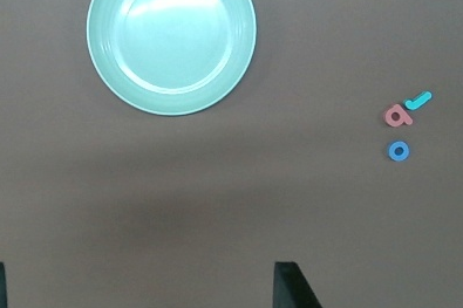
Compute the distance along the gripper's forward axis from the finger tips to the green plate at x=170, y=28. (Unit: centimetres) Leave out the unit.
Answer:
39.4
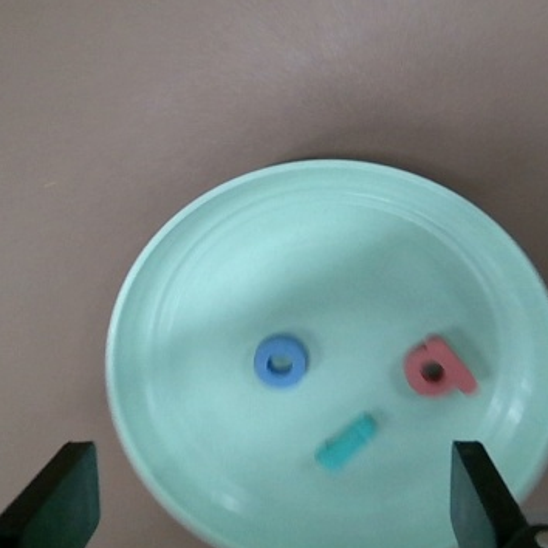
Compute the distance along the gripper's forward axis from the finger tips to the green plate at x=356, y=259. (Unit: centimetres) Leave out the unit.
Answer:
10.1
